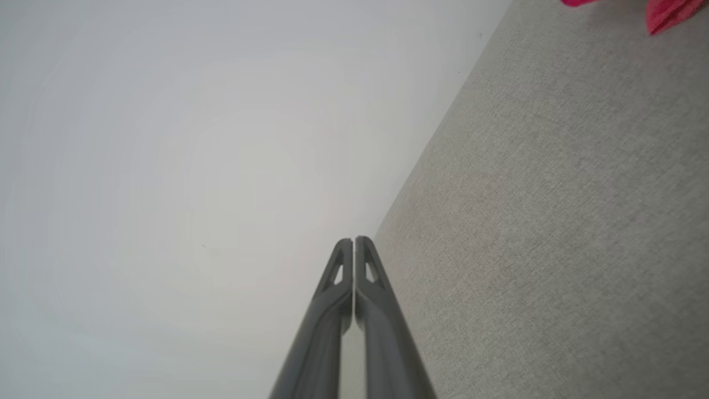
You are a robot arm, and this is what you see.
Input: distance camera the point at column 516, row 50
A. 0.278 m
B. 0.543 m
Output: A. 0.278 m
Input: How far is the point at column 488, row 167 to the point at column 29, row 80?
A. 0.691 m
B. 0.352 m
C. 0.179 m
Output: A. 0.691 m
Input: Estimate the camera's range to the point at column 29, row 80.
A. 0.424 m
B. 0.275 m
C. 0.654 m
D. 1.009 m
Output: A. 0.424 m
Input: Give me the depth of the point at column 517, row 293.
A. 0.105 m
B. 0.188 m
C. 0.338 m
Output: B. 0.188 m
